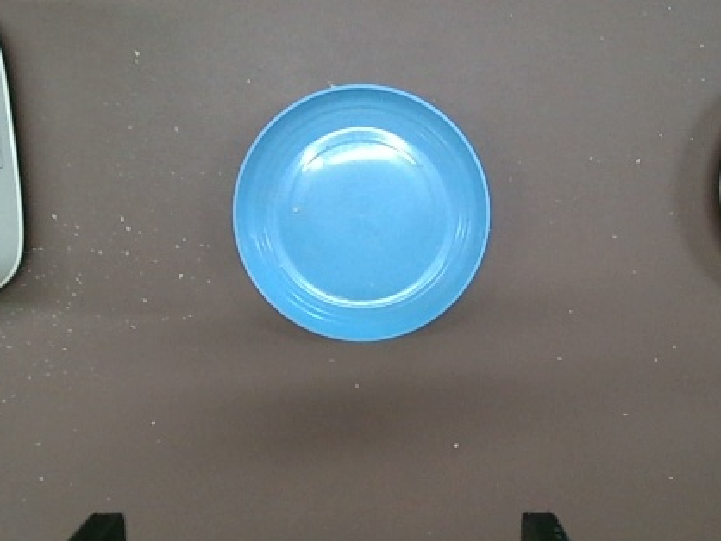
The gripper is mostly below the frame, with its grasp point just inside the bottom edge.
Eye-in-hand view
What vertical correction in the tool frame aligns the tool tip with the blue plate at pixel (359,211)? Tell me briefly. Go 3 in up.
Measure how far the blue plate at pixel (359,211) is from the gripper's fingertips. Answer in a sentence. The gap from the gripper tips to the blue plate at pixel (359,211) is around 15 in.
